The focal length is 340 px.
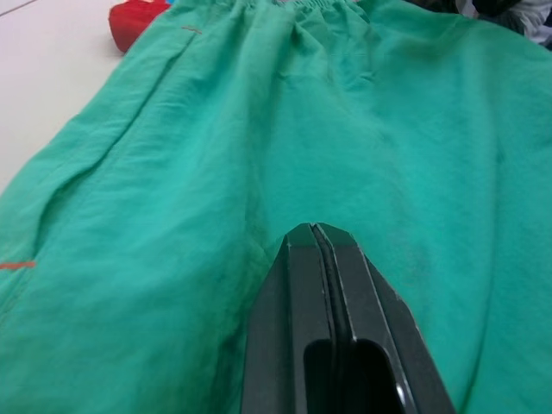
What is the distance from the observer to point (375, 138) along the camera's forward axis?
127mm

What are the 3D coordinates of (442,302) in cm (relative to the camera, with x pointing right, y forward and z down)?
(4.4, 8.8, 2.6)

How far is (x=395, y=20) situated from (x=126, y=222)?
7.34 inches

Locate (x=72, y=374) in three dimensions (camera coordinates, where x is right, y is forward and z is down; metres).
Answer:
(-0.039, 0.064, 0.033)

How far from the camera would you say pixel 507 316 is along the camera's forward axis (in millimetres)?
88

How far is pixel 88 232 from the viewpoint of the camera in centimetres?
8.7

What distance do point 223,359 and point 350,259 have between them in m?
0.034

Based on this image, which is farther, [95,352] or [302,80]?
[302,80]

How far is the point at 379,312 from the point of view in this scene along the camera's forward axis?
6.1 cm

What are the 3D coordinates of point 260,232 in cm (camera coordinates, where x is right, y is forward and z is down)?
(-0.4, 9.4, 0.8)

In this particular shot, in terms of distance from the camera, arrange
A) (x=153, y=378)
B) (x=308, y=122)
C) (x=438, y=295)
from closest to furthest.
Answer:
(x=153, y=378) < (x=438, y=295) < (x=308, y=122)

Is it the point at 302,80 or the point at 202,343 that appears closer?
the point at 202,343

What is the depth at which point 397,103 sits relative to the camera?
150 mm

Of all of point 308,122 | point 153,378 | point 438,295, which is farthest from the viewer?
point 308,122

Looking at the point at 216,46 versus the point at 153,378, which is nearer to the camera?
the point at 153,378

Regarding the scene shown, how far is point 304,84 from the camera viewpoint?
14.7 centimetres

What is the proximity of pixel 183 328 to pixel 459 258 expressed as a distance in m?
0.078

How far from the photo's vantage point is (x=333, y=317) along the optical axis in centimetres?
6.0

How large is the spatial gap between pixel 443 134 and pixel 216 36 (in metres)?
0.116

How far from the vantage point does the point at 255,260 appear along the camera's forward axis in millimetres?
86

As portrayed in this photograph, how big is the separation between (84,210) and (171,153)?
0.110ft

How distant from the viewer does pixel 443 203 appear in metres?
0.110
